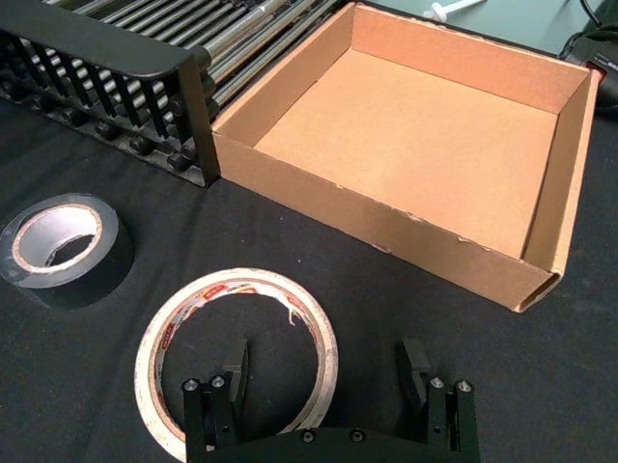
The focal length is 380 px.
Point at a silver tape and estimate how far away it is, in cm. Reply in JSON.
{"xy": [109, 253], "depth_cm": 18.8}
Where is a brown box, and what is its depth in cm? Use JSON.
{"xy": [415, 145], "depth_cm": 27.8}
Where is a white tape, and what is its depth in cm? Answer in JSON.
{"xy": [237, 280], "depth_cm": 20.1}
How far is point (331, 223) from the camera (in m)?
0.226
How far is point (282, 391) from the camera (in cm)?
17.4
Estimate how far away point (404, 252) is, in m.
0.213
